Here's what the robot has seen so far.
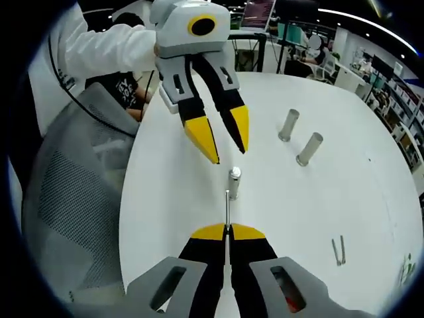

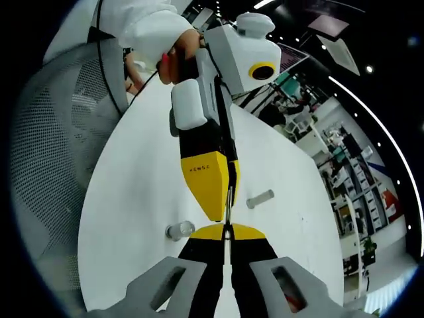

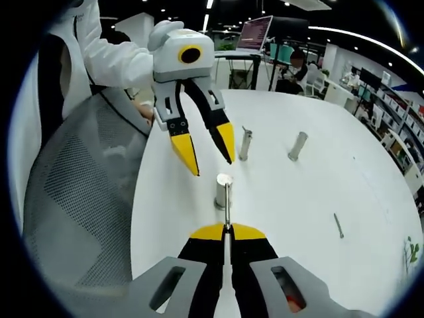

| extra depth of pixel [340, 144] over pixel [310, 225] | 164 millimeters |
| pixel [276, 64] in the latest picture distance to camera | 1446 millimeters |
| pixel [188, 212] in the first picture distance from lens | 180 millimeters |
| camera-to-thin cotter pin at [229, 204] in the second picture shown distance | 120 millimeters |
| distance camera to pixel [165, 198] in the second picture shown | 211 millimeters |
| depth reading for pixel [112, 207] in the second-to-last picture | 151 millimeters |
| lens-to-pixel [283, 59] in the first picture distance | 1485 millimeters |
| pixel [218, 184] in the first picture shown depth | 205 millimeters |
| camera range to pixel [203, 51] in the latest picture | 121 millimeters |
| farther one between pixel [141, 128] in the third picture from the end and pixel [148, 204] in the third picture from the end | pixel [141, 128] in the third picture from the end |
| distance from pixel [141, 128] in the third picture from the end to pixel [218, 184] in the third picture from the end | 229 millimeters |
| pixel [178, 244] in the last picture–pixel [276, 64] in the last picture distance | 2091 millimeters |
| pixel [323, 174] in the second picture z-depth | 3489 millimeters |
